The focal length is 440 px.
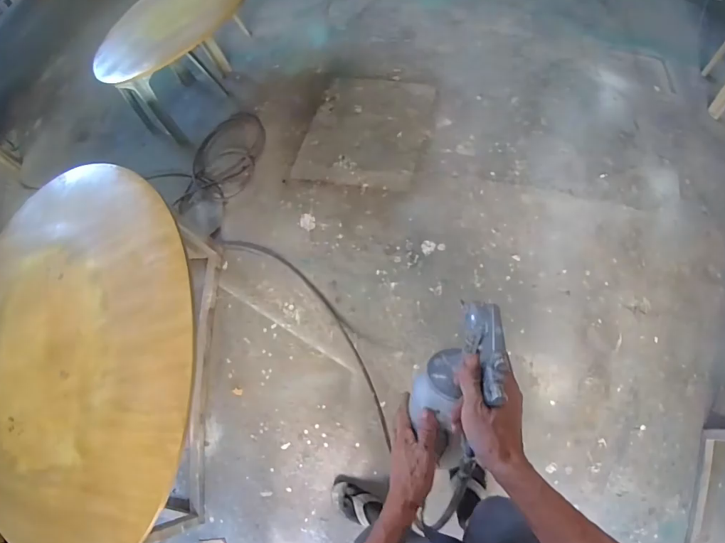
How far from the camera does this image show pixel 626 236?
1258 millimetres

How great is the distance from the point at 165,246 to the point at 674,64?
6.700 ft

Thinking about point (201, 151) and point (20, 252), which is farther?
point (201, 151)

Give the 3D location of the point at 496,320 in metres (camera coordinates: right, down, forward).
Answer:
(0.128, 0.046, 0.403)

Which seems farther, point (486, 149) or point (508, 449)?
point (486, 149)

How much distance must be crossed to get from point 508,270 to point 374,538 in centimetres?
104.5

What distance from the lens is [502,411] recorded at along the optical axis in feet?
1.30

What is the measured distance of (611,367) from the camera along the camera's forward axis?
1.17 metres

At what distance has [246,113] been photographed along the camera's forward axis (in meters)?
1.69

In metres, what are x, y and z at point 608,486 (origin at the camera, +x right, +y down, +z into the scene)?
(0.726, 0.622, 1.027)

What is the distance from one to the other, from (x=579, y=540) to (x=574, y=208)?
1.22 metres

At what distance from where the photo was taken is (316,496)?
120.6 centimetres

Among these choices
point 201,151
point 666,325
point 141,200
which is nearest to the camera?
point 141,200

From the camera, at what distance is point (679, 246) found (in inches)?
47.50

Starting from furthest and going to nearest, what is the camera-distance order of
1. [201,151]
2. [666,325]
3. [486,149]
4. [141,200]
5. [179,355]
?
[201,151], [486,149], [666,325], [141,200], [179,355]

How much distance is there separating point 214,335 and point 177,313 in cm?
59.5

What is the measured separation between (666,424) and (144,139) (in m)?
2.21

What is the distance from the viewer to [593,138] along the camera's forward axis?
1.39 metres

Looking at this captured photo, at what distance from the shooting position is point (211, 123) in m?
1.67

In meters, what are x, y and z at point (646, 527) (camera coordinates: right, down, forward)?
(0.885, 0.782, 0.977)

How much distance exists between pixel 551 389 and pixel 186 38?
1732 mm

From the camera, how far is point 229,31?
73.40 inches
